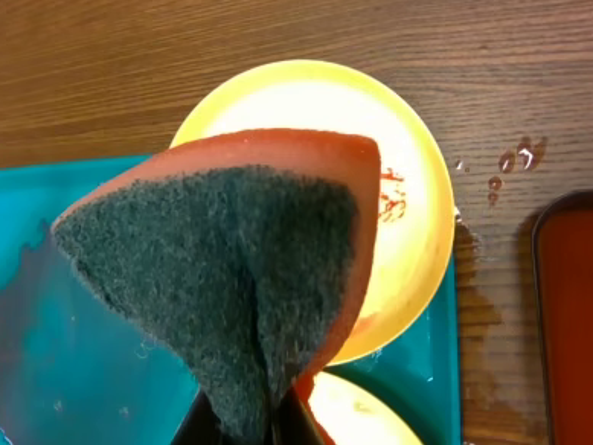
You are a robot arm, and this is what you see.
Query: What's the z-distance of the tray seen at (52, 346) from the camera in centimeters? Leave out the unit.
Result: 37.9
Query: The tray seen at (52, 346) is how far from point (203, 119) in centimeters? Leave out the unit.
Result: 22.5
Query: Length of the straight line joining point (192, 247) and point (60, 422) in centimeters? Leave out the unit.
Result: 38.0
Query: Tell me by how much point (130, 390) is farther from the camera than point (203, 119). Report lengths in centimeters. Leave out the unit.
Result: 4.8
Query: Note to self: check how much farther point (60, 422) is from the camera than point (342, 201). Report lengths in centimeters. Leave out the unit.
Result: 29.7
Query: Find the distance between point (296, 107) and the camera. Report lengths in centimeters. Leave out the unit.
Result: 30.7
